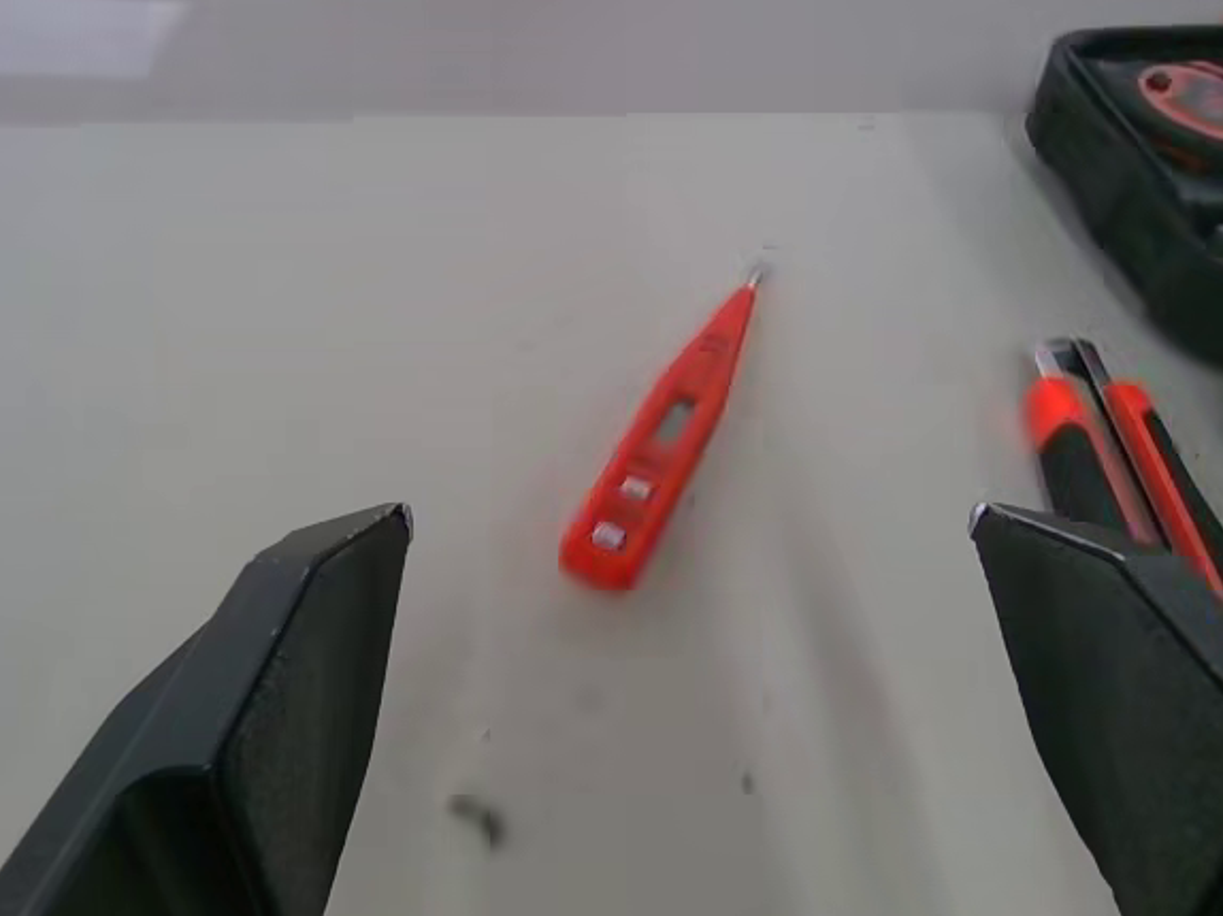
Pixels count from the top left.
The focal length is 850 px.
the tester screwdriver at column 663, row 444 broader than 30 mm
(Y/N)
N
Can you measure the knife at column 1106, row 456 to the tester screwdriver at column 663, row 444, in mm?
Close to 104 mm.
